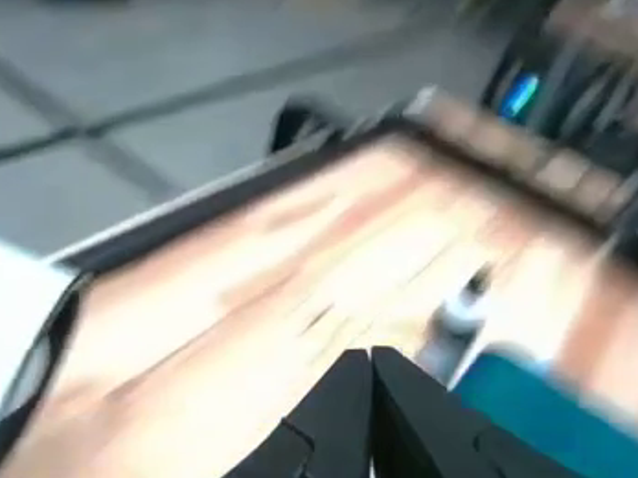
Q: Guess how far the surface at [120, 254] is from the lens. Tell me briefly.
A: The camera is 49.3cm from the surface at [120, 254].
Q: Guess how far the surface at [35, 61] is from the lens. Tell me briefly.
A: The camera is 262.1cm from the surface at [35, 61].
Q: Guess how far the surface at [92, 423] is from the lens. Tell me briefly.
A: The camera is 37.5cm from the surface at [92, 423].
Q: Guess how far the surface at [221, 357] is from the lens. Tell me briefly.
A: The camera is 44.3cm from the surface at [221, 357].
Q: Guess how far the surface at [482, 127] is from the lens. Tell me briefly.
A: The camera is 87.0cm from the surface at [482, 127].
